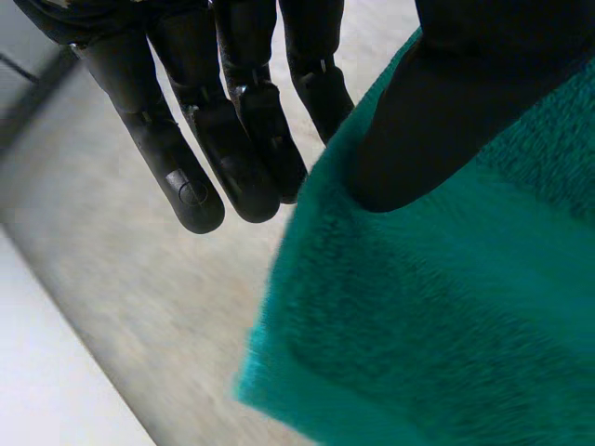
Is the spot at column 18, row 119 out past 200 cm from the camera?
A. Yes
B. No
B. No
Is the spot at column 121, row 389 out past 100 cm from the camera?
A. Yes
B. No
B. No
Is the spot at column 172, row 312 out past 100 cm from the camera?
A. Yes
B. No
B. No
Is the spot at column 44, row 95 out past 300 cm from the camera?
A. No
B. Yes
A. No
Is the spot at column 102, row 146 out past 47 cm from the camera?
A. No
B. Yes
B. Yes
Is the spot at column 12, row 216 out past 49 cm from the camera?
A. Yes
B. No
A. Yes
